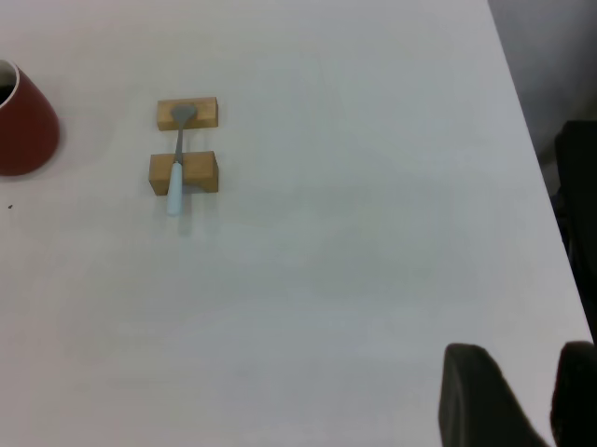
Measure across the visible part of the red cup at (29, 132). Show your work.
Real span ~ 9.5 cm
Opposite edges: (29, 79), (29, 171)
Span in pixels = 171 - 79 = 92 px
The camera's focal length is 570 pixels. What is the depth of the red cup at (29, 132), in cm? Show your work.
Depth = focal length * real span / span in pixels = 570 * 9.5 / 92 = 58.9 cm
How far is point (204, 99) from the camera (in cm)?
62.7
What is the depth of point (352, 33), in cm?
69.5
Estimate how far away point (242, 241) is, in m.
0.56
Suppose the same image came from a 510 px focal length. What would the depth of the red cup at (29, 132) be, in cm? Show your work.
Depth = focal length * real span / span in pixels = 510 * 9.5 / 92 = 52.7 cm
